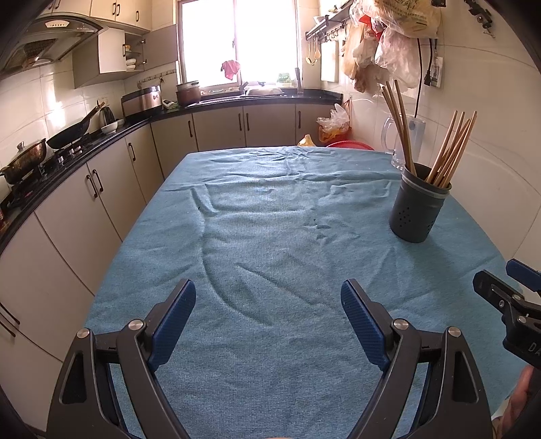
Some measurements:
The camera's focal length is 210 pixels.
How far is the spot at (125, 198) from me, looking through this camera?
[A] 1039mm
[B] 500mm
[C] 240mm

[A] 1039mm

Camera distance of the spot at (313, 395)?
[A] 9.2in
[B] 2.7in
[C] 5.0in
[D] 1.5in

[C] 5.0in

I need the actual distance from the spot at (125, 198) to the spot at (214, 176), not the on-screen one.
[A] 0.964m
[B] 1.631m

[A] 0.964m

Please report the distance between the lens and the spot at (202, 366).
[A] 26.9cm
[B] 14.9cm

[B] 14.9cm

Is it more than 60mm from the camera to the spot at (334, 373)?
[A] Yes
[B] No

[A] Yes

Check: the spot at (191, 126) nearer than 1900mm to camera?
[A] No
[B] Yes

[B] Yes

